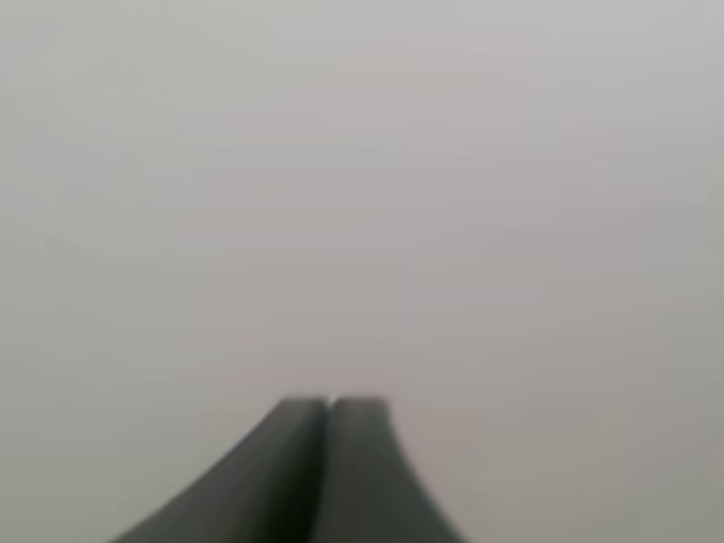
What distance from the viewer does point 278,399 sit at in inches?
18.48

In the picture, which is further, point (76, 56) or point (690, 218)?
point (76, 56)

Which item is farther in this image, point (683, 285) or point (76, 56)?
point (76, 56)

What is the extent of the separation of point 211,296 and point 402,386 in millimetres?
109

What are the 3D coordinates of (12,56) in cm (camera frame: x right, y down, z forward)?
(-18.8, -11.7, 48.7)

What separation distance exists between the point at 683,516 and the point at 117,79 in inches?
14.54

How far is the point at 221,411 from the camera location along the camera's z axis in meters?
0.477

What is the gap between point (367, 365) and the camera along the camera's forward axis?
46.5cm

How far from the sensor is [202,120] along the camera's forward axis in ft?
1.542

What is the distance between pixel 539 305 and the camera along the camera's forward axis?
45.1 cm

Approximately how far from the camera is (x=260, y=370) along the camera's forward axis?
473 millimetres

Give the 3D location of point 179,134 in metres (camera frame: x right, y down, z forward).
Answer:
(-0.095, -0.072, 0.472)

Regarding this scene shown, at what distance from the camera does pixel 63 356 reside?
0.488 m

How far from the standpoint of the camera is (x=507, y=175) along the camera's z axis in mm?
450

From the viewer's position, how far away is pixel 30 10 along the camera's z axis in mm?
489

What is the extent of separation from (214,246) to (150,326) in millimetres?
55

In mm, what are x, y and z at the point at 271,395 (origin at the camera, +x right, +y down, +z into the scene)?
(-46, 64, 472)

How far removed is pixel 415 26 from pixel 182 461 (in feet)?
0.846

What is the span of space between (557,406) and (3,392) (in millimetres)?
294

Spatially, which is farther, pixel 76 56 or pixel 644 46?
pixel 76 56

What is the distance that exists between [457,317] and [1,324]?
244 mm
